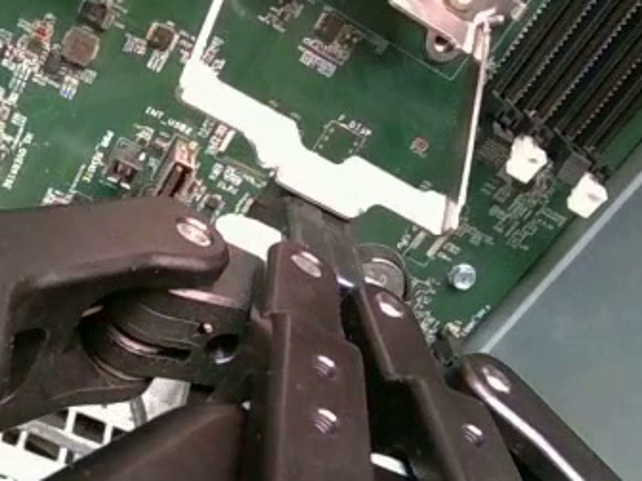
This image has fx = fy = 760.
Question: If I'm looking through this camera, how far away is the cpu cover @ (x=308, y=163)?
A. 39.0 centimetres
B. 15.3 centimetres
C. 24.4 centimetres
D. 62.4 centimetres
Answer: B

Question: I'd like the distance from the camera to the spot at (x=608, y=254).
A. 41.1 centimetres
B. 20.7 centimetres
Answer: B

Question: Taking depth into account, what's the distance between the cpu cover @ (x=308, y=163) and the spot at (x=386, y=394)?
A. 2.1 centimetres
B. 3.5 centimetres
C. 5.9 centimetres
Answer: C

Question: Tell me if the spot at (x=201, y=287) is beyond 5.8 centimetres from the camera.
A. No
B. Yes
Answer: B

